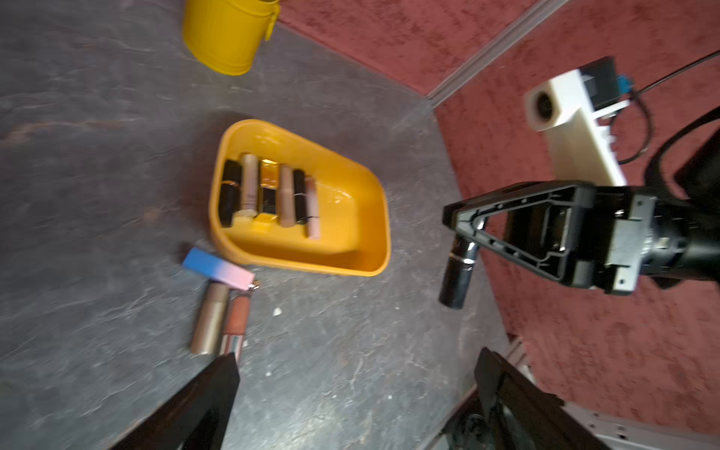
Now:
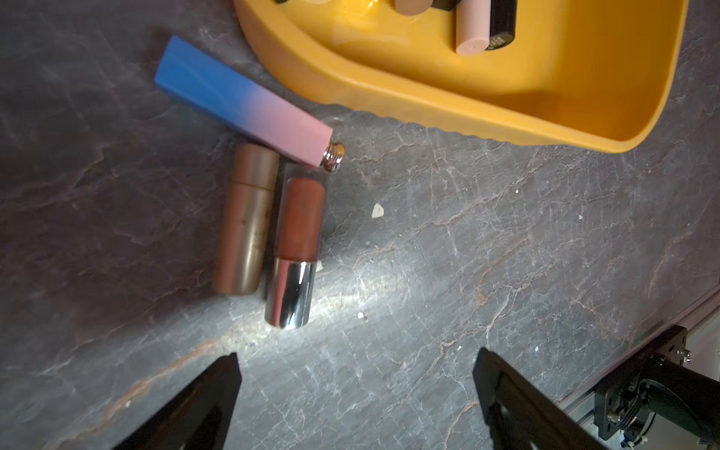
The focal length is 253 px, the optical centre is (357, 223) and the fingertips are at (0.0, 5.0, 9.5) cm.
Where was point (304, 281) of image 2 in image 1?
[238, 349]
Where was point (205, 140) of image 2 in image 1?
[194, 283]
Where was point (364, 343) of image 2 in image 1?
[271, 393]
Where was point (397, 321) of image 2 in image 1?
[291, 378]
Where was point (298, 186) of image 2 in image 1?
[237, 300]
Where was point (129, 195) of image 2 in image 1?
[153, 311]
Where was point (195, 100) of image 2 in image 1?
[197, 268]
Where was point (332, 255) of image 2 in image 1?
[252, 337]
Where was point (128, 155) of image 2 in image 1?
[157, 293]
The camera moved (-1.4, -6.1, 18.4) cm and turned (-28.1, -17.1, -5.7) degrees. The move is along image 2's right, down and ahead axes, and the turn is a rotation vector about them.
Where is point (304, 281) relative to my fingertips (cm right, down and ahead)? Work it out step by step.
Match in image 1: (238, 349)
Lens distortion: small, but non-square pixels can throw off triangulation
Depth ≈ 12.6 cm
Right of the camera ≈ -2.6 cm
Down from the camera ≈ 2.7 cm
Offset = (right, down, depth) − fingertips = (-2.6, 2.7, 12.6) − (0.0, 5.0, 9.5) = (-2.6, -2.3, 3.1) cm
Between the fingers? no
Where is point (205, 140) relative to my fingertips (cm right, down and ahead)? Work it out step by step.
Match in image 1: (194, 283)
Lens distortion: small
Corrected for the turn = (194, 283) rotated by (28.1, 17.1, 5.7) degrees = (286, 145)
Parallax in x = 286 − 205 = 81 px
Pixels from centre = 286 − 357 = -71 px
Depth = (focal length × move right − pixels from centre × move ahead) ÷ parallax = (253 × (-1.4) − (-71) × 18.4) ÷ 81 = (-354.2 − (-1306.4)) ÷ 81 = 952.2 ÷ 81 = 11.8 cm
Right of the camera ≈ -7.1 cm
Down from the camera ≈ -3.6 cm
Offset = (right, down, depth) − fingertips = (-7.1, -3.6, 11.8) − (0.0, 5.0, 9.5) = (-7.1, -8.6, 2.3) cm
Between the fingers? no
